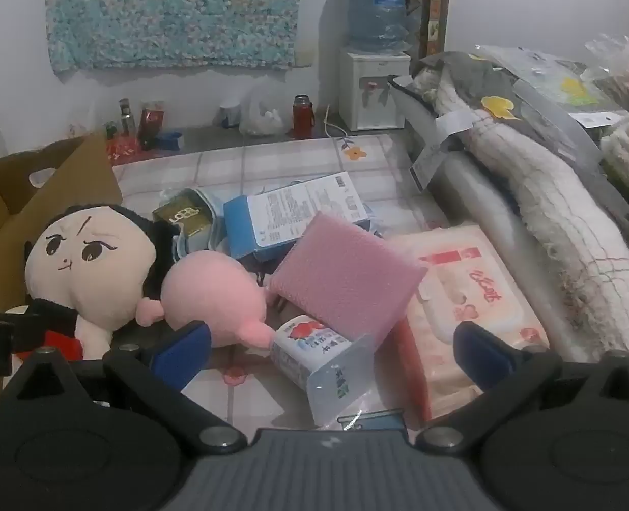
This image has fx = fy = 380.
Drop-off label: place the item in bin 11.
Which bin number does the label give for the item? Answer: Bin 11
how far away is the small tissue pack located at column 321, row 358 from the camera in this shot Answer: 262 millimeters
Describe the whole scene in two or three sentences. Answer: A black gripper reaches over a cluttered surface with a pale checked cover, where soft toys, packs and a pink textured block lie close together. A cardboard box is on the left, and plastic-wrapped items are piled on the right. Behind them, a water dispenser and a patterned cloth are by a white wall.
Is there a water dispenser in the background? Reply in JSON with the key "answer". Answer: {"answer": "yes"}
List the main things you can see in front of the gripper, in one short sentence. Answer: There is a black-haired doll, a pink plush toy, a pink textured block, a blue and white box, a white and clear pack, a large pink pack and a cardboard box.
